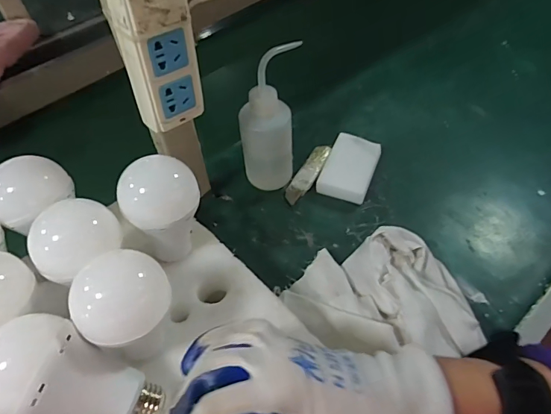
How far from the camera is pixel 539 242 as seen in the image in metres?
0.481

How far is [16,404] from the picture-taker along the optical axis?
9.87 inches

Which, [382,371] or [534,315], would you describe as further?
[534,315]

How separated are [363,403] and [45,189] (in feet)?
1.017

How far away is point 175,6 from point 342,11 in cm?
81.3

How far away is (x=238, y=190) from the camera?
0.552 metres

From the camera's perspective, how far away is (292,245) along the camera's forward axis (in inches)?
19.39

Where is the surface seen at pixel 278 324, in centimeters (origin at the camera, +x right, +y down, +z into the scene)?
(0.3, 9.6, 34.2)

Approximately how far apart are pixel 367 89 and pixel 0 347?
0.592m

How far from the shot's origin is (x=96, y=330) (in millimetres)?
276

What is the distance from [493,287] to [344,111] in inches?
13.10

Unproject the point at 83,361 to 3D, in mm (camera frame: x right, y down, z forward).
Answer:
(-127, 102, 278)

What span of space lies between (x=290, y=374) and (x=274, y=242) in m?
0.286

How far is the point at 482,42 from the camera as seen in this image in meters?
0.767

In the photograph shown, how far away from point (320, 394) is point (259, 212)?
329 millimetres

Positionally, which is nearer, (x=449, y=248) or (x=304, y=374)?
(x=304, y=374)

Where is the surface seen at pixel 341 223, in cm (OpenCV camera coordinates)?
(8.1, 2.0, 50.7)

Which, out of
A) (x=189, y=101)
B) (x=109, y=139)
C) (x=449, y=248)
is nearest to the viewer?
(x=189, y=101)

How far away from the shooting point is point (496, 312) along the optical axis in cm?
42.9

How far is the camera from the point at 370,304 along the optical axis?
1.356 feet

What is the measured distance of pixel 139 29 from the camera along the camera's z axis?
311 millimetres

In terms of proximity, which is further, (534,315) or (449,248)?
(449,248)

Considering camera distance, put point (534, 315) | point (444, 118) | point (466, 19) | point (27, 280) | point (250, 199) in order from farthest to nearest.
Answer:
point (466, 19)
point (444, 118)
point (250, 199)
point (534, 315)
point (27, 280)
